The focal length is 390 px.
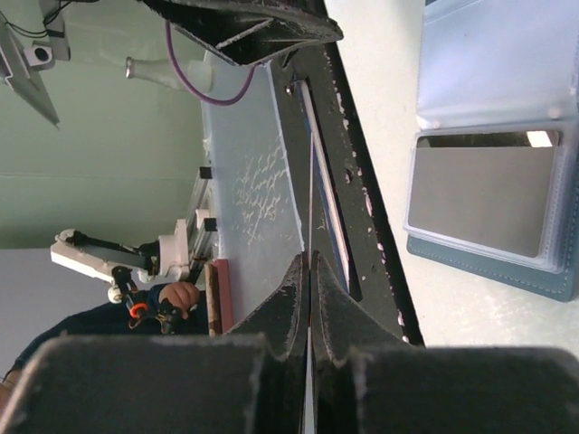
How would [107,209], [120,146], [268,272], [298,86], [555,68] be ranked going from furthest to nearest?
[107,209]
[120,146]
[268,272]
[298,86]
[555,68]

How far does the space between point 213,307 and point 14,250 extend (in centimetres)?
165.9

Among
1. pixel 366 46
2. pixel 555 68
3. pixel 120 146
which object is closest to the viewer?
pixel 555 68

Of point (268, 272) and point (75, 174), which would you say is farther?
point (75, 174)

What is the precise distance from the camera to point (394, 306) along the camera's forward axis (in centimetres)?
26.5

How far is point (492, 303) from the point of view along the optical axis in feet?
0.630

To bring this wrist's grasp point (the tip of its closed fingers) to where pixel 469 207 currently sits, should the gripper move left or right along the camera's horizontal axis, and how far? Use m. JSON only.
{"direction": "right", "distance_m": 0.082}

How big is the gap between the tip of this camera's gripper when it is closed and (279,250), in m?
0.319

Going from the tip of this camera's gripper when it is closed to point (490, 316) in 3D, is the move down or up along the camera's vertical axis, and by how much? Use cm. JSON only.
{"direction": "down", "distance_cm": 3.4}

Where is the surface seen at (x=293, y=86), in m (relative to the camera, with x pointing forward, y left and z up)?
(0.420, -0.005, 0.141)

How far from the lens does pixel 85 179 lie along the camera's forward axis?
5.365 feet

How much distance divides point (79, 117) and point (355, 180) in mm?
1375

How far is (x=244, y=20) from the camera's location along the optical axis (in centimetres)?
21.2

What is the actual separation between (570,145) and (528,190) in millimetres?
24

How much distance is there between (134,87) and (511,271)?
1.410 meters

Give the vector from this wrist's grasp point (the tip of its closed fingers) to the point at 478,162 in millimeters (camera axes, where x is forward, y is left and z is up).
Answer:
(37, -85, 44)

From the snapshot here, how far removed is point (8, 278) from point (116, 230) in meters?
0.474

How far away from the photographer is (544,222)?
15.5 centimetres

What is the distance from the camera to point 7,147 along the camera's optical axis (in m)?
1.435

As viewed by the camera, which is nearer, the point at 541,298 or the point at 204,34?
the point at 541,298

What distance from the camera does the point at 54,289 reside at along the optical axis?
178.5 centimetres

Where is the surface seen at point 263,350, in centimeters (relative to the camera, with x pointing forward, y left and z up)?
(3.4, 0.2, -1.2)

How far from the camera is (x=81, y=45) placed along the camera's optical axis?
853 millimetres

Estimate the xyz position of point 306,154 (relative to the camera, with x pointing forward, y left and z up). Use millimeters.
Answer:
(396, -18, 64)

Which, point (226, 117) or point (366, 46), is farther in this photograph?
point (226, 117)

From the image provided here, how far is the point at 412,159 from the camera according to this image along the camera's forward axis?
9.12 inches

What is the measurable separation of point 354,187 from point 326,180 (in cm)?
4.9
